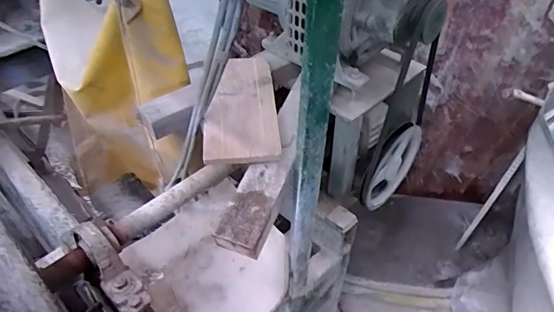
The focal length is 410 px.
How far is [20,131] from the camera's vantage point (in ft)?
5.37

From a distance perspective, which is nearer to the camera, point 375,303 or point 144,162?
point 144,162

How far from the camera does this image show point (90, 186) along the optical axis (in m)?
1.25

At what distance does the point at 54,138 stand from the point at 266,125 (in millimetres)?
1488

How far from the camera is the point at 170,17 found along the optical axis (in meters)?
0.76

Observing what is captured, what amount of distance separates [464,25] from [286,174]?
27.54 inches

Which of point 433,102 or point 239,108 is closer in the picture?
point 239,108

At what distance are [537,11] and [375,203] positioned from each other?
0.60 metres

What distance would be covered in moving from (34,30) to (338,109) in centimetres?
78.9

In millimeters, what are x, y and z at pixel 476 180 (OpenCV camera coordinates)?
(715, 90, 1482)

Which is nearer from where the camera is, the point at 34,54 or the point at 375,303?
the point at 34,54

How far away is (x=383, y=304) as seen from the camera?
1.28 meters

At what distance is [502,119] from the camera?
1242mm

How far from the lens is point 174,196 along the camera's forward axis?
74.5cm

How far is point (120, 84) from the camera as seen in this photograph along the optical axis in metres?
0.86

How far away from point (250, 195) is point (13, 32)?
770 millimetres

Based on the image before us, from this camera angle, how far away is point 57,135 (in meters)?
1.80

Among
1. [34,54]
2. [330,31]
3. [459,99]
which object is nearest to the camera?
[330,31]

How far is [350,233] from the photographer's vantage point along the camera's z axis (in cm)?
91.8

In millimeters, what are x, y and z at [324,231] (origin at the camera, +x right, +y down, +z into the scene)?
(107, 170, 923)

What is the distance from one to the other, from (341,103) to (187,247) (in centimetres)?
46.2

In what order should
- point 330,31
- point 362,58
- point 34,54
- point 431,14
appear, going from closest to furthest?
point 330,31
point 431,14
point 362,58
point 34,54

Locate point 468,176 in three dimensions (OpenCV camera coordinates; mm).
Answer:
(687, 75, 1485)
